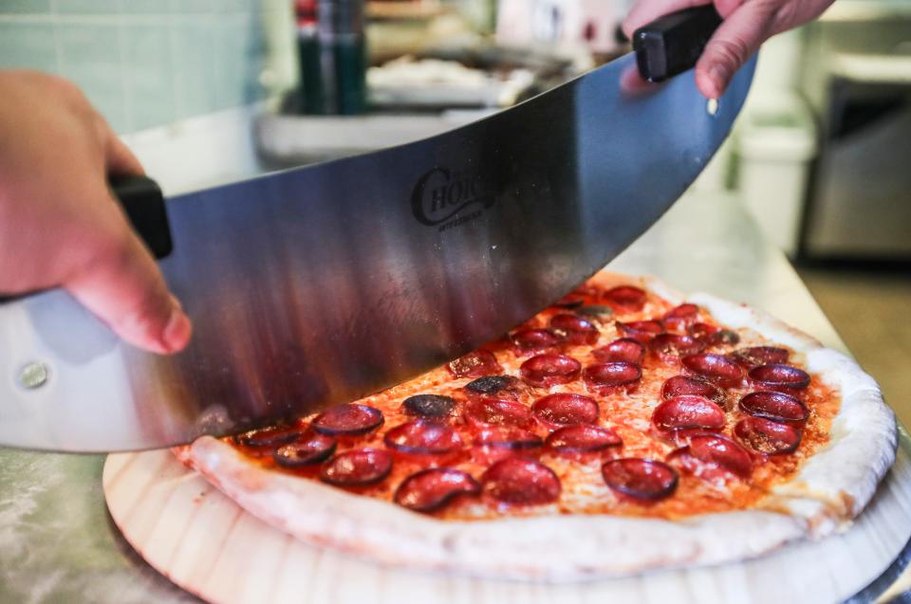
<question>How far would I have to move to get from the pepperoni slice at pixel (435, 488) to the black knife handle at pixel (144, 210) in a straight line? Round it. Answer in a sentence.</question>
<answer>The distance is about 7 in.</answer>
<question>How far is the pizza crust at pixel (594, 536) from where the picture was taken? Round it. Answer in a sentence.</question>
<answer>The pizza crust at pixel (594, 536) sits about 20 in away.</answer>
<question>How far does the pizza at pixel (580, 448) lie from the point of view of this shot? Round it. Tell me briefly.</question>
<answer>Roughly 22 in.</answer>
